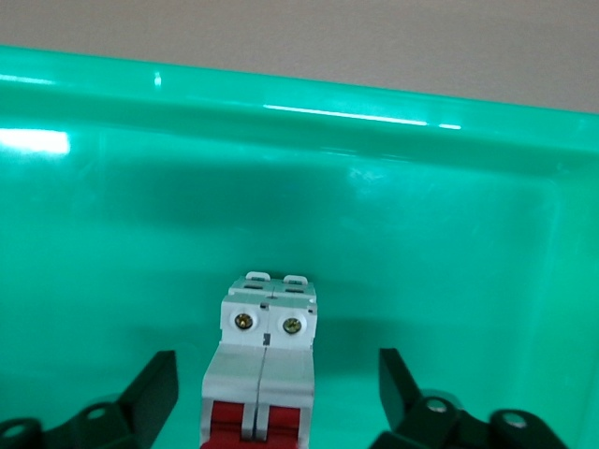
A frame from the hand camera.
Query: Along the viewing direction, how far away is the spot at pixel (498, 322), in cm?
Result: 18 cm, roughly.
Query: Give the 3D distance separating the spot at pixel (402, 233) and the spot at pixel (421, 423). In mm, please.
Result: They're about 90 mm apart.
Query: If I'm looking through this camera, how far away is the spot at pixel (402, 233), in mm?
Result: About 171 mm from the camera.
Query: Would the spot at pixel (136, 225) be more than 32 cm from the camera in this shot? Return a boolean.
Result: false
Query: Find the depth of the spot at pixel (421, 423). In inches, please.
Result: About 4 in from the camera.
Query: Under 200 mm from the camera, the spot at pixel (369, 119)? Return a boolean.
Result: true
